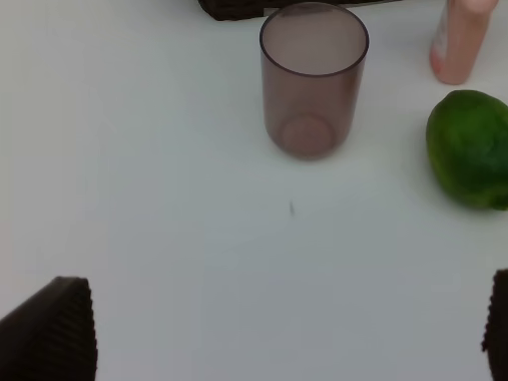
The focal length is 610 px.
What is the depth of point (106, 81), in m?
0.520
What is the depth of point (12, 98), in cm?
50.8
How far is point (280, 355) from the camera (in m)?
0.370
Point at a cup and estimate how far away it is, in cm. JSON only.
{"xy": [314, 80], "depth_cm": 39.1}
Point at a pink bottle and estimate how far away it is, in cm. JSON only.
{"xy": [468, 11], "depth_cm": 45.0}
